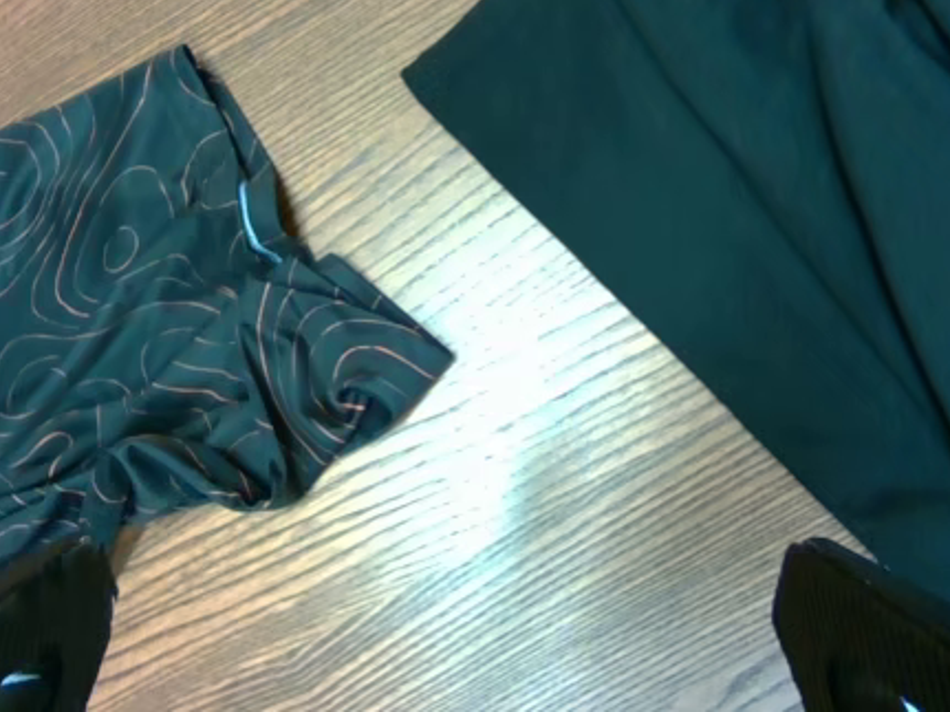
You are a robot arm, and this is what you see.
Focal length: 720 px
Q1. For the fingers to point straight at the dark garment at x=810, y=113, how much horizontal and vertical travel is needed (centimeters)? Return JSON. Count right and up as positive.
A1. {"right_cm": 14.8, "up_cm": 2.5}

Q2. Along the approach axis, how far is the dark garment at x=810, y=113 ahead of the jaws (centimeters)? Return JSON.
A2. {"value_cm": 22.7}

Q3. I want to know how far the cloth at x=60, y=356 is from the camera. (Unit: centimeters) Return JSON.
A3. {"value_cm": 37.2}

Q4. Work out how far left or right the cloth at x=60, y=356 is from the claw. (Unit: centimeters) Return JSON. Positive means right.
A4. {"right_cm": -20.2}

